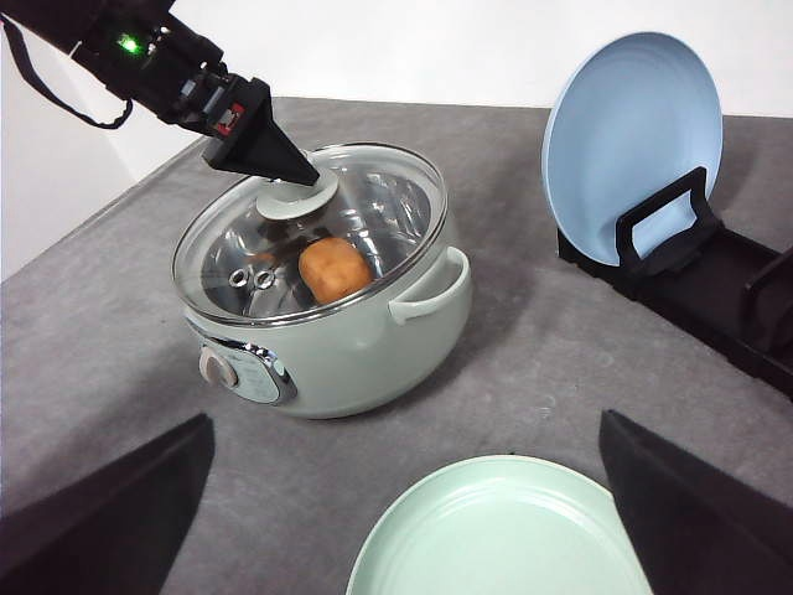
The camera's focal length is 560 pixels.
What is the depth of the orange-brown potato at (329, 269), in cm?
50.7
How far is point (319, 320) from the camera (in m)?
0.395
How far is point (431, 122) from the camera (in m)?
0.857
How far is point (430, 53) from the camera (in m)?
0.854
